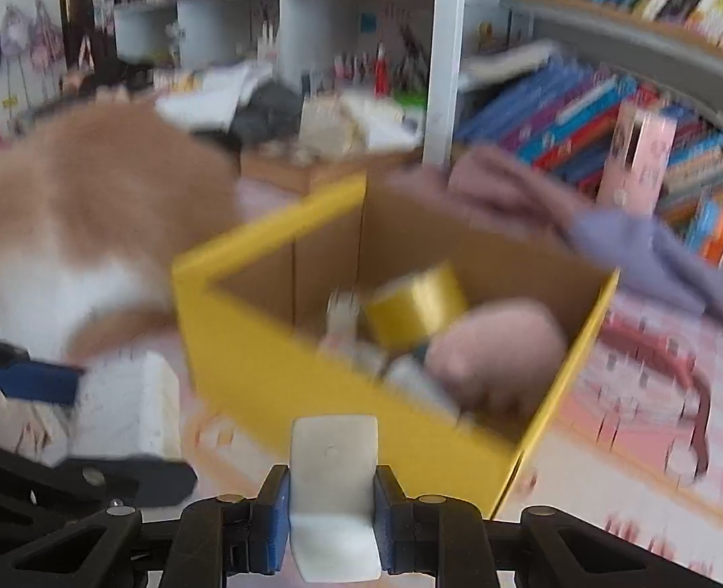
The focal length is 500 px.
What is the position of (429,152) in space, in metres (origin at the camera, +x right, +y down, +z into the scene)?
(0.109, -0.227, 0.775)

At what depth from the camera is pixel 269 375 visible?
286mm

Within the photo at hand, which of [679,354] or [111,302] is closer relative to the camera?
[111,302]

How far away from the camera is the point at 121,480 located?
133 mm

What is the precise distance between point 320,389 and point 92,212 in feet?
0.790

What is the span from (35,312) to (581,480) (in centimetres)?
43.7

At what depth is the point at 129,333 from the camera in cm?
41.6

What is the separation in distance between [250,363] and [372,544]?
0.188 metres

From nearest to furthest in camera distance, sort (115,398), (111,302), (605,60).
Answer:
(115,398)
(111,302)
(605,60)

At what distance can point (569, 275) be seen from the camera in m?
0.365

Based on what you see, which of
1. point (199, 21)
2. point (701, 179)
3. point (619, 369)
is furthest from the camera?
point (199, 21)

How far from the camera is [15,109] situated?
2.019 m

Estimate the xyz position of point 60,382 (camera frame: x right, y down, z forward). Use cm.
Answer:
(-12.6, 3.4, 17.9)

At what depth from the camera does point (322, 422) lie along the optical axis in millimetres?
144

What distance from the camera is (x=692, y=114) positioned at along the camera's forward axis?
55.6cm

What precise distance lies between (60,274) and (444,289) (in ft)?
0.975

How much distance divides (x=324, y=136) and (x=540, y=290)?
0.410 metres

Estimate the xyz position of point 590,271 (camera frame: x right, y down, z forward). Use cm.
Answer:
(17.4, -2.1, 35.3)

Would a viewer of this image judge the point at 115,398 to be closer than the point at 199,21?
Yes

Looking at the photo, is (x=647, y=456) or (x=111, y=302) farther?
(x=111, y=302)

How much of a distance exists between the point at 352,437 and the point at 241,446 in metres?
0.223

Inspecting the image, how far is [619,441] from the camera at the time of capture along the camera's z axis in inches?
14.12

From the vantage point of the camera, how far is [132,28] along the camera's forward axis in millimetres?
1313
